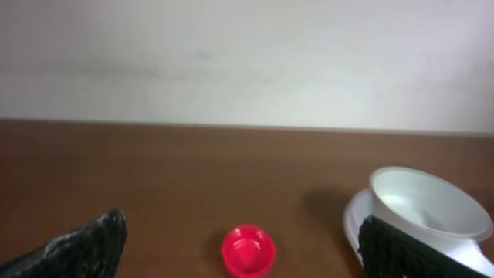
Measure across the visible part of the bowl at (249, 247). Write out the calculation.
Actual size: about 6.3 cm
Edge pixels: (221, 251), (275, 251)
Size in the image = 275 - 221 = 54 px
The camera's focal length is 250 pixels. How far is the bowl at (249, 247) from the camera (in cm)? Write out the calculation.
Depth = focal length * actual size / size in the image = 250 * 6.3 / 54 = 29.2 cm
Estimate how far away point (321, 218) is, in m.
0.37
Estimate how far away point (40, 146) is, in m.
0.49
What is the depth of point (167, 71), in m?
0.58
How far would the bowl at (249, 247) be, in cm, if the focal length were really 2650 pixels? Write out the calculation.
Depth = focal length * actual size / size in the image = 2650 * 6.3 / 54 = 309.2 cm
